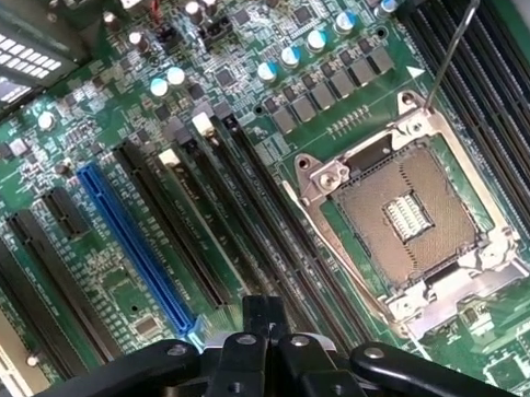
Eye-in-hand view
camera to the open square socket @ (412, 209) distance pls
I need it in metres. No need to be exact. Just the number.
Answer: 0.20
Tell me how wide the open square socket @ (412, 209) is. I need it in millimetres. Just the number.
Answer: 77
